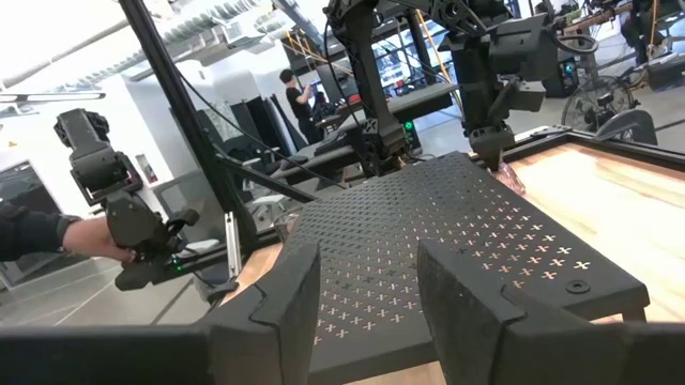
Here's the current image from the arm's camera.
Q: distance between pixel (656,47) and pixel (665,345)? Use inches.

Around 201.2 inches, point to point.

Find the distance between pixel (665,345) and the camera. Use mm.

It's about 34 millimeters away.

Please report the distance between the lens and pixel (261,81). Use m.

Around 5.408 meters.

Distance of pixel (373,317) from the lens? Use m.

It's roughly 0.201 meters from the lens.

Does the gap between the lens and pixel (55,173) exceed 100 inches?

yes

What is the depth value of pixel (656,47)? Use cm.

The depth is 362.1 centimeters.

